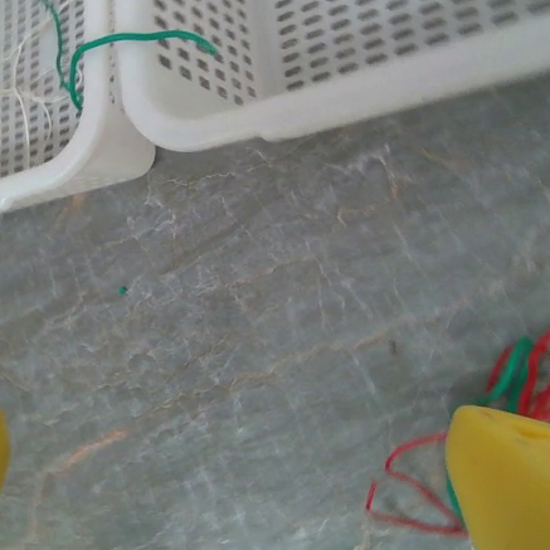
| axial distance tip to the white basket at (330, 34) | 0.241 meters |
| the white basket at (330, 34) L-R distance from jaws | right: 0.061 meters |
| the white basket at (330, 34) vertical misalignment, end effector frame | up: 0.057 meters |
